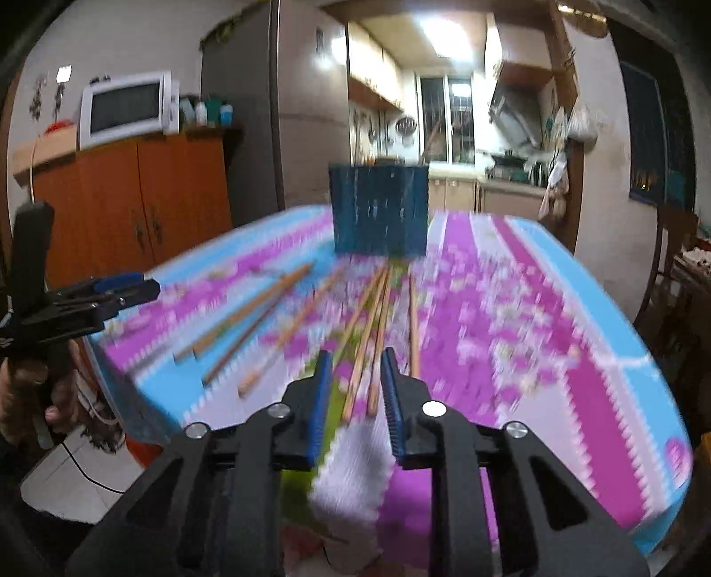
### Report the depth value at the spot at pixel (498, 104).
1853 millimetres.

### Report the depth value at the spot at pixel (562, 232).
1246 millimetres.

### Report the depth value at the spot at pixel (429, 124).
3067 millimetres.

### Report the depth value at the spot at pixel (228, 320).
263 millimetres.

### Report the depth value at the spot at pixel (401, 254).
390 millimetres.

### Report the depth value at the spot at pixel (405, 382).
96 millimetres.

